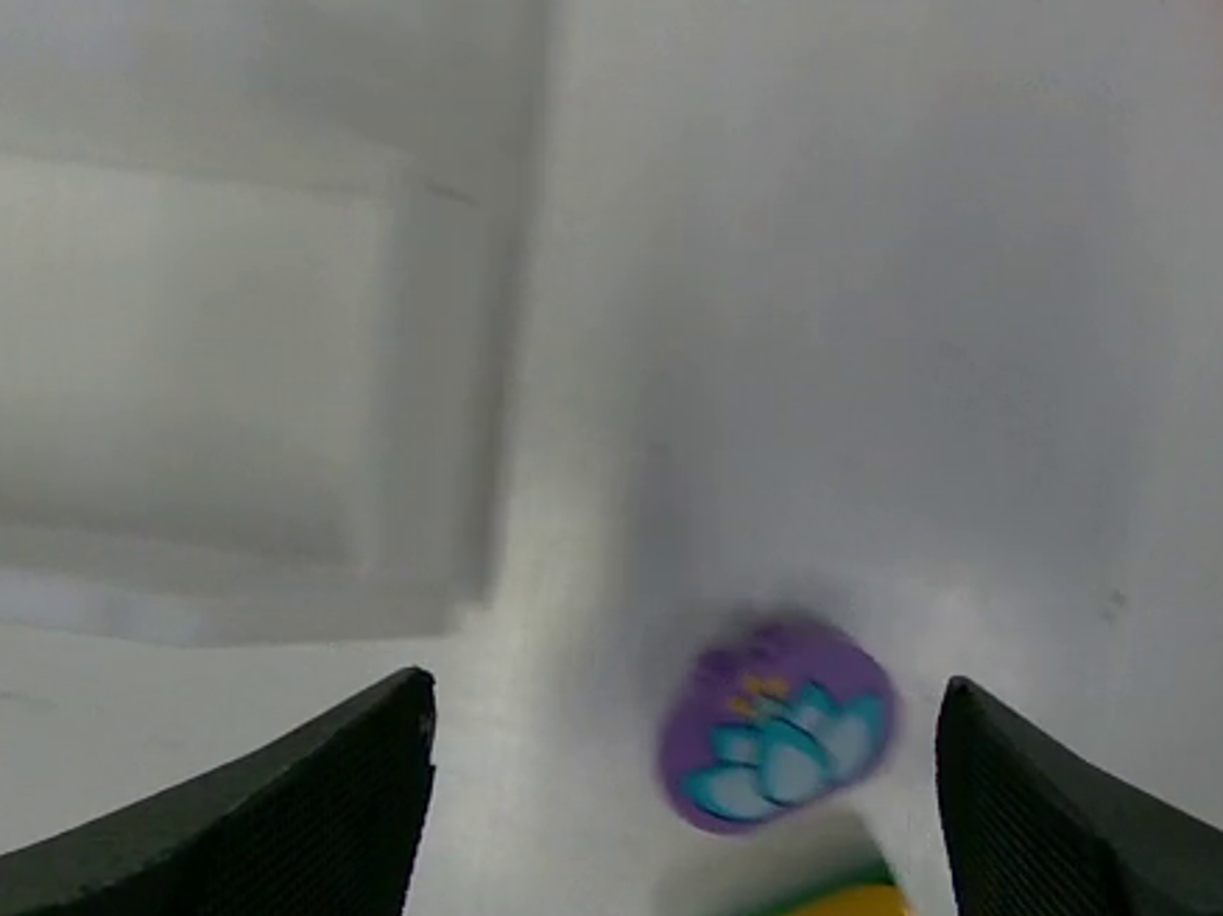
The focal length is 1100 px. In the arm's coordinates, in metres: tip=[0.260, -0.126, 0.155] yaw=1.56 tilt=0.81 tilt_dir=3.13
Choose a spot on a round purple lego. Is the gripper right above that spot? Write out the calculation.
Round purple lego: pixel (780, 721)
Going straight down, the gripper lands at: (709, 593)
Gap right in the image ≈ 0.019 m
Gap up in the image ≈ -0.029 m
Image right, in the arm's axes = (cos(yaw), sin(yaw)) = (cos(1.56), sin(1.56)) = (0.011, 1.000)
Image up, in the arm's axes = (-sin(yaw), cos(yaw)) = (-1.000, 0.011)
Move = gap right × image right + gap up × image up = 0.019 × (0.011, 1.000) + (-0.029) × (-1.000, 0.011) = (0.029, 0.019) m
Goal = tip + move = (0.260, -0.126) + (0.029, 0.019) = (0.289, -0.107) m
Length of the move = √(0.029² + 0.019²) = 0.035 m
Lined up (within 0.02 m)? 0.035 ≥ 0.02, so no
